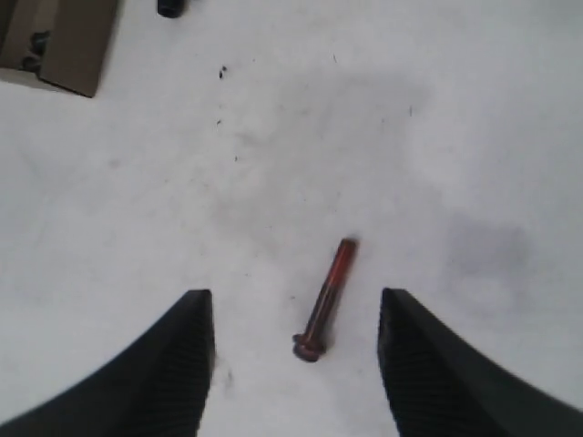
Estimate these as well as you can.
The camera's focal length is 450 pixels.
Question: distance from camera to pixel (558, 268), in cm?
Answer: Approximately 21 cm.

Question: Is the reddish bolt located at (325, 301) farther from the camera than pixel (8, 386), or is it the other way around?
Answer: Pixel (8, 386).

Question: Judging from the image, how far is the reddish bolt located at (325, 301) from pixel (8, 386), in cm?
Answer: Approximately 31 cm.

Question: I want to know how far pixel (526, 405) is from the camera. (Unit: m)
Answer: Approximately 0.07 m.

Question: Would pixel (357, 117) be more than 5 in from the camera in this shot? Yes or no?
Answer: Yes.

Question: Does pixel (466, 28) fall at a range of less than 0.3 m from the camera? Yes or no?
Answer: Yes.

